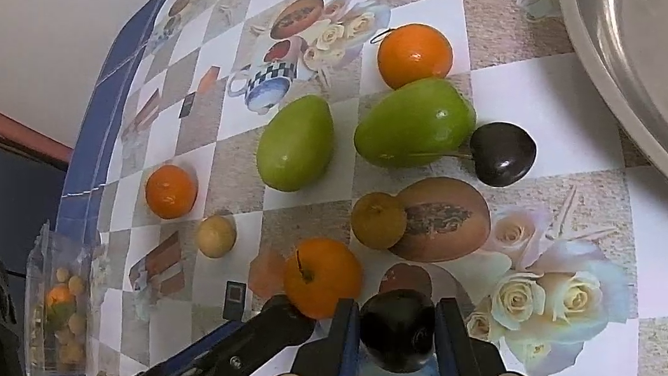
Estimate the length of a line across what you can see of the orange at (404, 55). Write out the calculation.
Actual size: about 3.5 cm
Edges: (377, 62), (450, 44)
Apparent size = sqrt((450 - 377)^2 + (62 - 44)^2) = 75 px
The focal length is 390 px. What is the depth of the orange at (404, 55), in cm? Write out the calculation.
Depth = focal length * actual size / apparent size = 390 * 3.5 / 75 = 18.2 cm
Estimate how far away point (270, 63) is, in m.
0.266
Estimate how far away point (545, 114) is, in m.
0.162
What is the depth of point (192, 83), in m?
0.325
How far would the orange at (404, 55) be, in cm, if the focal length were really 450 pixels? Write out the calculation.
Depth = focal length * actual size / apparent size = 450 * 3.5 / 75 = 21.0 cm
